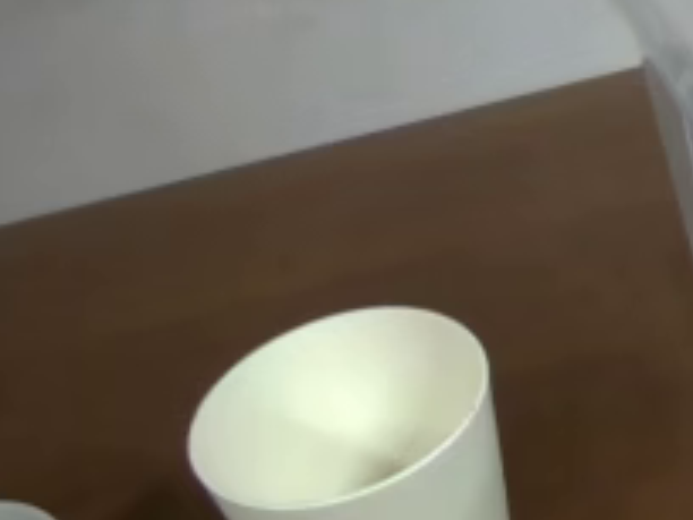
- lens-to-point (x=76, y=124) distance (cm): 66.0
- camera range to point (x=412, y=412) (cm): 32.7
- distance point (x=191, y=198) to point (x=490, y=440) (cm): 39.6
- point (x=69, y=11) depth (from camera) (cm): 63.1
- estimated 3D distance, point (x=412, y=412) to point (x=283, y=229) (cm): 26.0
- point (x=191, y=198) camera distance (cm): 64.4
